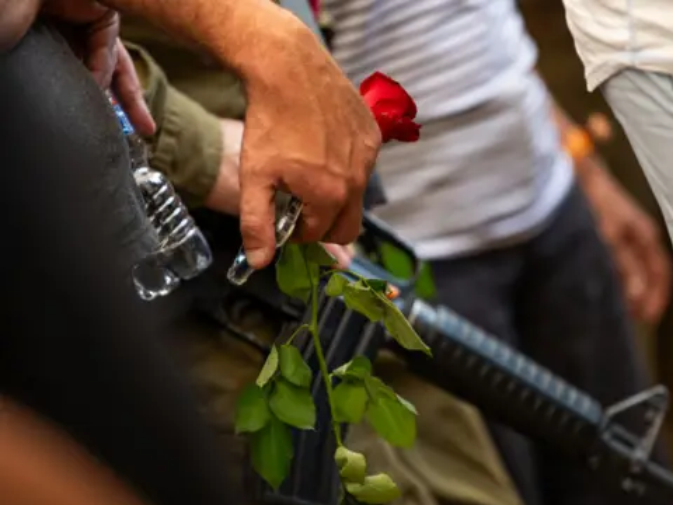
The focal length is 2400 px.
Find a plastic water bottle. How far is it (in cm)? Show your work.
Pixel: (166, 225)
Opposite edges: (111, 94), (178, 285)
Apparent span = √((178 − 111)² + (285 − 94)²) = 202 px
Physical span ≈ 17.5 cm
Distance = focal length × physical span / apparent span = 2400 × 17.5 / 202 = 207.9 cm
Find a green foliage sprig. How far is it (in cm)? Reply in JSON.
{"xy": [344, 403], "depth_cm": 207.7}
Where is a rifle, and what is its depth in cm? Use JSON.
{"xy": [466, 380], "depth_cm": 258.0}
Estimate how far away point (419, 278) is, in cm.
250.6
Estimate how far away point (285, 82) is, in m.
1.995
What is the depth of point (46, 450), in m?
1.438
